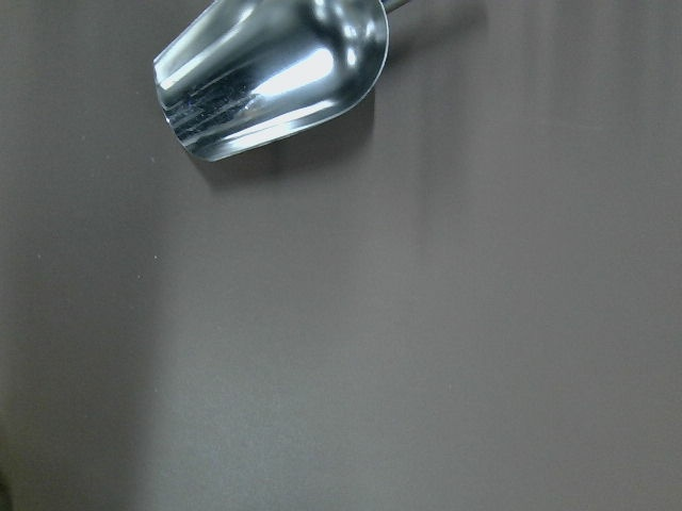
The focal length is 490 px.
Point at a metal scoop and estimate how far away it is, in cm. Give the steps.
Location: (259, 71)
Endpoints: (156, 80), (375, 80)
Size in pixels = 375 − 156 = 219 px
True size ≈ 13.1 cm
Distance from the camera = focal length × true size ÷ size in pixels = 490 × 13.1 ÷ 219 = 29.3 cm
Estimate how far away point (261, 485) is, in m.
0.33
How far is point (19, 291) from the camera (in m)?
0.31
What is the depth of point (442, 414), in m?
0.35
